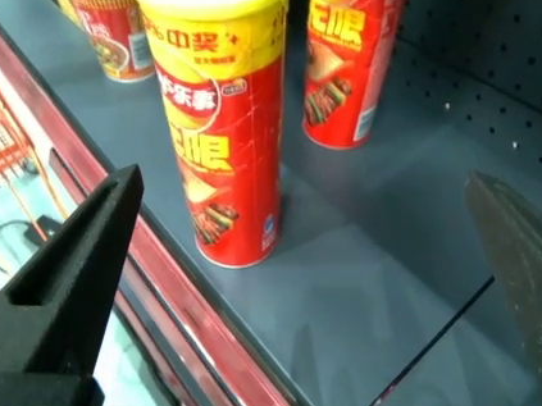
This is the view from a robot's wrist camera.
### What depth would a depth sensor at the camera report for point (274, 268)? Tell me briefly.
Depth: 33.8 centimeters.

### How much distance lies between point (86, 297) and point (276, 354), point to point? Tell me briefly.
Around 23.3 centimeters, point to point.

### Which is farther away in this picture, point (506, 147) or point (276, 354)? Answer in a sentence.
It's point (506, 147).

